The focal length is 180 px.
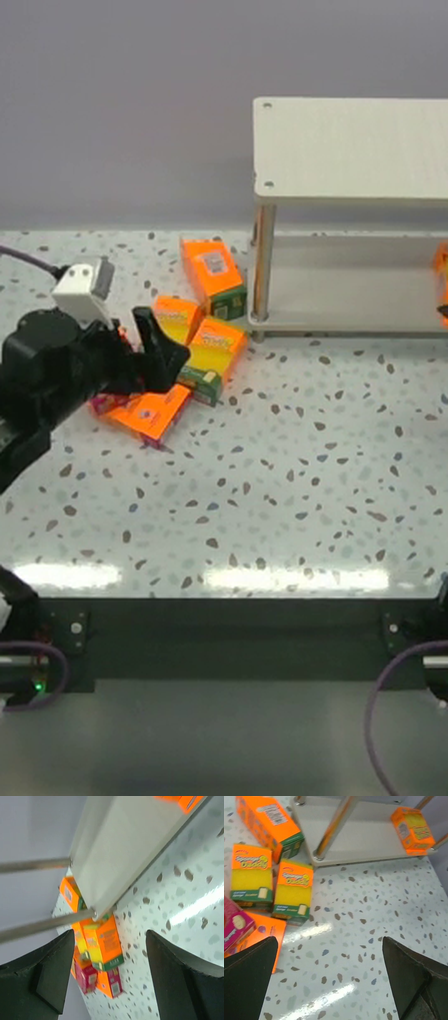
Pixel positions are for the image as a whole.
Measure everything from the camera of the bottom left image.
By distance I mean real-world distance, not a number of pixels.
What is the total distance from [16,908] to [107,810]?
663 millimetres

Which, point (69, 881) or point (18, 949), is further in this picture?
point (18, 949)

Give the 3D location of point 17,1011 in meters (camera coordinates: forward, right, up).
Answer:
(0.063, -0.033, -0.037)

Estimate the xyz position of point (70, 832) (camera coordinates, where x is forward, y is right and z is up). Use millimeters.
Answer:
(562, -128, 232)

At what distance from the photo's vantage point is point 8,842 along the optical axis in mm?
503

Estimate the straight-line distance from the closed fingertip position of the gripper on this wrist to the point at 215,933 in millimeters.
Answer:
211

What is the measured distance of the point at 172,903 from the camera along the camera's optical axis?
33.6 centimetres

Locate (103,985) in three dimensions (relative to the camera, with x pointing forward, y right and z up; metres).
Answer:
(0.560, -0.027, -0.238)

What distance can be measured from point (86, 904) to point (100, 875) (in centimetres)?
11.3

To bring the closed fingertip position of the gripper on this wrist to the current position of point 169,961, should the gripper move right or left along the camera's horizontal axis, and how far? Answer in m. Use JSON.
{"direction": "right", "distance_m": 0.029}

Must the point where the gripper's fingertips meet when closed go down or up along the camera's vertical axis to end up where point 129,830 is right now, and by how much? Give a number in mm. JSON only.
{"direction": "up", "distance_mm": 145}

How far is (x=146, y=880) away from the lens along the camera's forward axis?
37.7 cm

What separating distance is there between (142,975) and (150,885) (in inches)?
9.11

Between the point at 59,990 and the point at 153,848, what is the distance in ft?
0.741

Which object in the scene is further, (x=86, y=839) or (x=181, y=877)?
(x=86, y=839)

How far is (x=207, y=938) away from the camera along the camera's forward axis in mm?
295

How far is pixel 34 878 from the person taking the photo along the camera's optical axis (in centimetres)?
68.0

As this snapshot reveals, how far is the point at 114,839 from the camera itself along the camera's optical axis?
0.332 metres

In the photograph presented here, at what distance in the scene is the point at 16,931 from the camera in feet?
1.168

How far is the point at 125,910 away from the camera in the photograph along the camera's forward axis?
456 mm

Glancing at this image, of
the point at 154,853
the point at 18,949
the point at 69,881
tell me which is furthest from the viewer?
the point at 18,949

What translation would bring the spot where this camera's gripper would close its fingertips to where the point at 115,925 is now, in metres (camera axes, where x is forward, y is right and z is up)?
(0.353, 0.010, -0.028)

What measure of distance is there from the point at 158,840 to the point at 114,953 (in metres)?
0.329

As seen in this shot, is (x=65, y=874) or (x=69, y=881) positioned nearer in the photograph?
(x=69, y=881)

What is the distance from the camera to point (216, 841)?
0.832 ft

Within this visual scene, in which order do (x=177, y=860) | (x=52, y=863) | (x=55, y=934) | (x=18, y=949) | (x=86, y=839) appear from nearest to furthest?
(x=177, y=860) < (x=86, y=839) < (x=52, y=863) < (x=18, y=949) < (x=55, y=934)

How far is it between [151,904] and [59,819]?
0.355 meters
